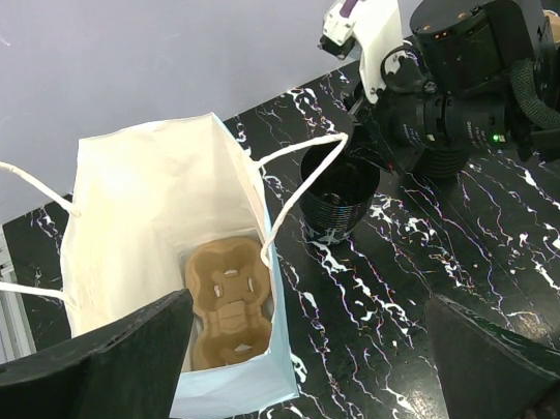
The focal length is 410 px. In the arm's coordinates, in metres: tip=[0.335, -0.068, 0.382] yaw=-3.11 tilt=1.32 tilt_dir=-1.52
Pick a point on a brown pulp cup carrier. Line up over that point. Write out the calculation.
Brown pulp cup carrier: at (227, 276)
Where the gripper would land: (329, 403)
Error right in the picture ≈ -0.138 m
Error up in the picture ≈ 0.160 m
Picture right, in the arm's axes = (cos(yaw), sin(yaw)) = (cos(-3.11), sin(-3.11)) = (-1.000, -0.032)
Picture up, in the arm's axes = (-sin(yaw), cos(yaw)) = (0.032, -1.000)
Move = error right × picture right + error up × picture up = -0.138 × (-1.000, -0.032) + 0.160 × (0.032, -1.000) = (0.143, -0.156) m
Goal = tip + move = (0.335, -0.068) + (0.143, -0.156) = (0.478, -0.224) m
Distance to move = √(0.143² + (-0.156)²) = 0.212 m
Lined up already (within 0.02 m)? 0.212 ≥ 0.02, so no
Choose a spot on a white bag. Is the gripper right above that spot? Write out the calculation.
White bag: at (165, 188)
Where the gripper would land: (329, 403)
Error right in the picture ≈ -0.159 m
Error up in the picture ≈ 0.182 m
Picture right, in the arm's axes = (cos(yaw), sin(yaw)) = (cos(-3.11), sin(-3.11)) = (-1.000, -0.032)
Picture up, in the arm's axes = (-sin(yaw), cos(yaw)) = (0.032, -1.000)
Move = error right × picture right + error up × picture up = -0.159 × (-1.000, -0.032) + 0.182 × (0.032, -1.000) = (0.165, -0.177) m
Goal = tip + move = (0.335, -0.068) + (0.165, -0.177) = (0.500, -0.245) m
Distance to move = √(0.165² + (-0.177)²) = 0.242 m
Lined up (within 0.02 m)? 0.242 ≥ 0.02, so no
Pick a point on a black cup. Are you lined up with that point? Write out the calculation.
Black cup: at (349, 176)
Where the gripper would land: (329, 403)
Error right in the picture ≈ 0.027 m
Error up in the picture ≈ 0.256 m
Picture right, in the arm's axes = (cos(yaw), sin(yaw)) = (cos(-3.11), sin(-3.11)) = (-1.000, -0.032)
Picture up, in the arm's axes = (-sin(yaw), cos(yaw)) = (0.032, -1.000)
Move = error right × picture right + error up × picture up = 0.027 × (-1.000, -0.032) + 0.256 × (0.032, -1.000) = (-0.019, -0.257) m
Goal = tip + move = (0.335, -0.068) + (-0.019, -0.257) = (0.316, -0.325) m
Distance to move = √((-0.019)² + (-0.257)²) = 0.258 m
Lined up (within 0.02 m)? 0.258 ≥ 0.02, so no
